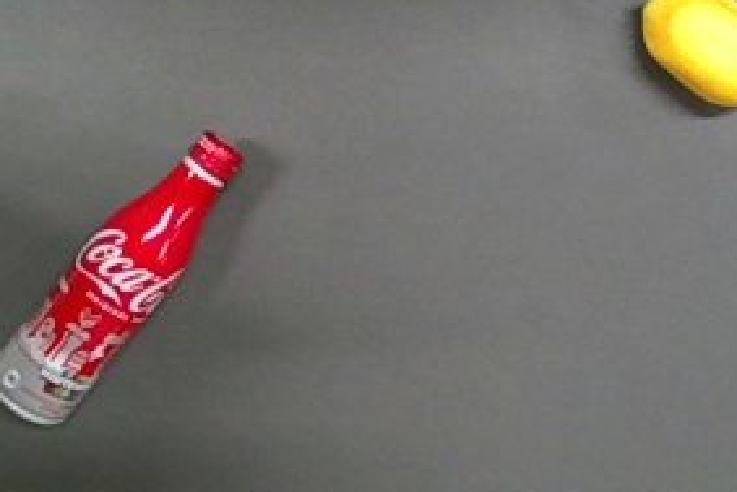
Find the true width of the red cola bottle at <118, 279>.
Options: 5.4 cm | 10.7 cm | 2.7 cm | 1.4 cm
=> 5.4 cm
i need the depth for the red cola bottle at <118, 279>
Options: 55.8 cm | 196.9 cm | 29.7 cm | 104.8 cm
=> 55.8 cm
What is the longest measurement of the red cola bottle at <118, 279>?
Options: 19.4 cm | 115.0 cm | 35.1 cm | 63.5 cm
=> 19.4 cm
